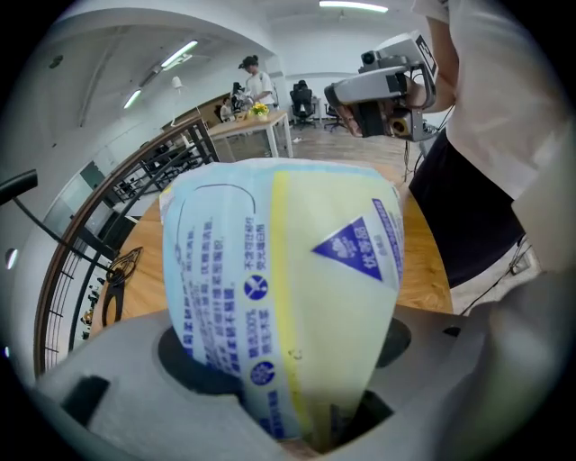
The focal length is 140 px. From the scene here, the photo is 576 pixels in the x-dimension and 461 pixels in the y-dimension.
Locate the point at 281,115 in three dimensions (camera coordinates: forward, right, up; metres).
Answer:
(1.358, -0.079, 1.391)

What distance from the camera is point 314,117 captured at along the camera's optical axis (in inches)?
133.51

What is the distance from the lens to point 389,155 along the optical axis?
1.85 metres

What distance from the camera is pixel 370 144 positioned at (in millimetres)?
2160

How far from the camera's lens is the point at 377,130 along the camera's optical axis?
0.502ft

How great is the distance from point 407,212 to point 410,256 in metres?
0.12

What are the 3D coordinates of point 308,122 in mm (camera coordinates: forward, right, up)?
(3422, 613, 3220)

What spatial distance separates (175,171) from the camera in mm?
2588

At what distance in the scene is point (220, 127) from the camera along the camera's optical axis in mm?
1526

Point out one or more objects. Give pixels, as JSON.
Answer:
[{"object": "puffy packet", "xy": [288, 296]}]

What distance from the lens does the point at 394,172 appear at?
35.5cm

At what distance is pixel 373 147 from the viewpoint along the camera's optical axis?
6.794 feet
